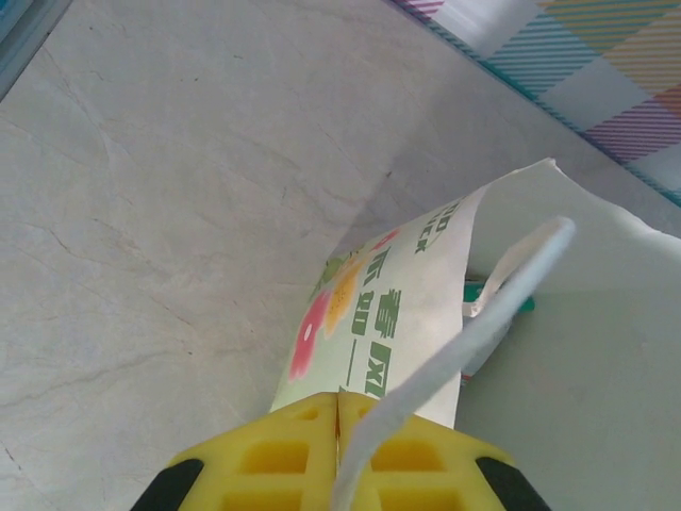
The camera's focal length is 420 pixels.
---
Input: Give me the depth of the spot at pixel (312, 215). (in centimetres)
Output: 39.2
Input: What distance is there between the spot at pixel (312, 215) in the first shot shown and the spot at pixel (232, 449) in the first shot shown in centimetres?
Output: 33.3
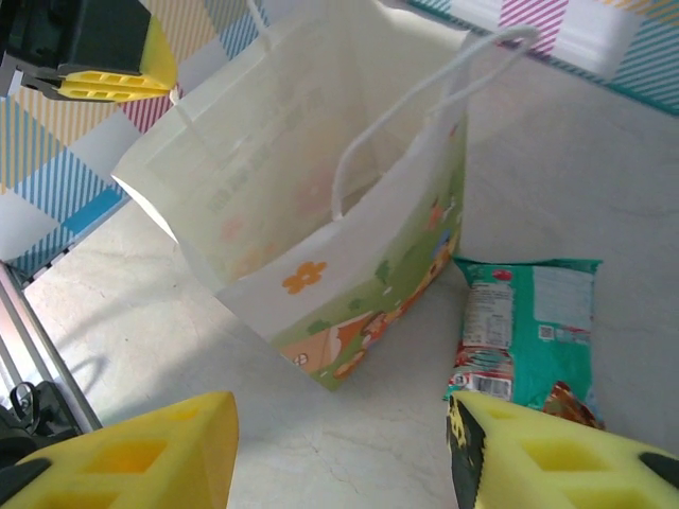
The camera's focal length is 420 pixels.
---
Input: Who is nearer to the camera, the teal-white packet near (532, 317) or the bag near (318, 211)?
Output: teal-white packet
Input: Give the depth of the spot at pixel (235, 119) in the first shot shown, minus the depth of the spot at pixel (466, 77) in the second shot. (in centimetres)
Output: 14.0
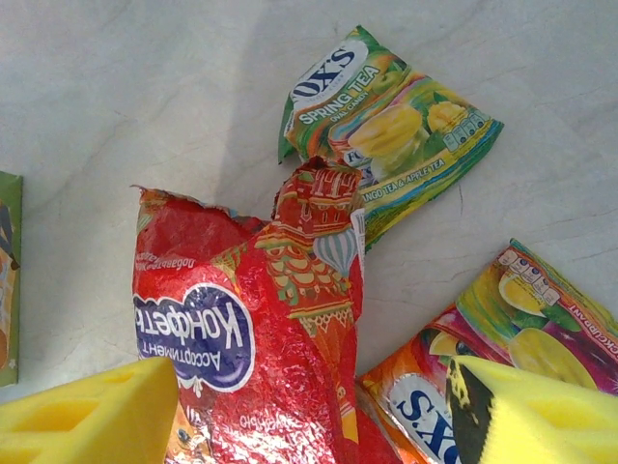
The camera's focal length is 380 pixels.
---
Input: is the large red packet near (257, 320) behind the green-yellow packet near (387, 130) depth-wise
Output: No.
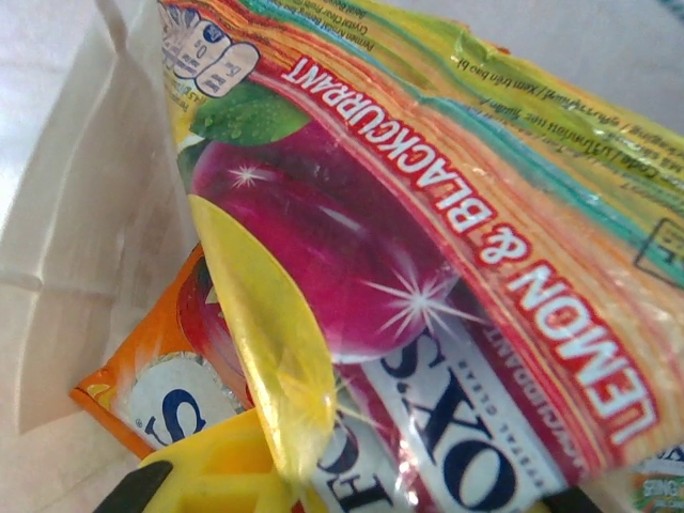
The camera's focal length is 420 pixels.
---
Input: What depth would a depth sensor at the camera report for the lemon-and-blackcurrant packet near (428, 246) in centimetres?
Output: 6.3
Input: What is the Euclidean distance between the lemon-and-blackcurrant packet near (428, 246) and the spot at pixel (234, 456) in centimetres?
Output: 4.5
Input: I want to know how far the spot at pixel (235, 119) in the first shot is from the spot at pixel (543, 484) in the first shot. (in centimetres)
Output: 36.0
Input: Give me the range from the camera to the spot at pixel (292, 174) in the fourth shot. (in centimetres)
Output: 7.4
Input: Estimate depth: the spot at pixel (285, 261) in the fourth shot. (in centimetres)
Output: 6.7
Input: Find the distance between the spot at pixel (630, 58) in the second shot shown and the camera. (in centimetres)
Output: 50.5
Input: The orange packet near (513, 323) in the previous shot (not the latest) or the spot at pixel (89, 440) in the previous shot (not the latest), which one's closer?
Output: spot at pixel (89, 440) in the previous shot (not the latest)
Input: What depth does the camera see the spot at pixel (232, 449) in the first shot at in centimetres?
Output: 6.6
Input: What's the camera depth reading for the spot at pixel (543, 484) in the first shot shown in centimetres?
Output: 23.8
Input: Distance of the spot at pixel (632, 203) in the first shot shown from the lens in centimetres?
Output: 56.6
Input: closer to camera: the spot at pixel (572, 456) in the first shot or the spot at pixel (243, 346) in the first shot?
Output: spot at pixel (572, 456) in the first shot
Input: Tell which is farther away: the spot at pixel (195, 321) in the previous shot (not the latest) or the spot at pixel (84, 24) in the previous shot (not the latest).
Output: spot at pixel (84, 24) in the previous shot (not the latest)
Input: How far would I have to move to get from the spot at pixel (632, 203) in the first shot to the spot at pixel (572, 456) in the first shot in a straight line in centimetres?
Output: 47.2
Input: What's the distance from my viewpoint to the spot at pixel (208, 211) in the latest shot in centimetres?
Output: 7.6
